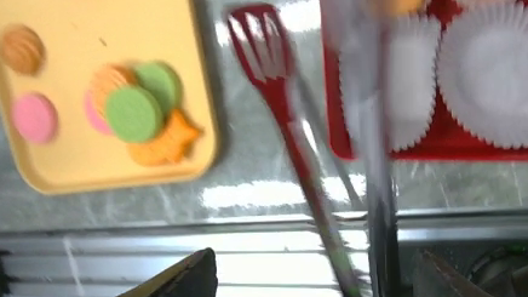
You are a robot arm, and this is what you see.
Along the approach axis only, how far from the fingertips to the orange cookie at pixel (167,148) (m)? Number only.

0.188

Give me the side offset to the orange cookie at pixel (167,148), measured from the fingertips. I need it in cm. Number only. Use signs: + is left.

12.2

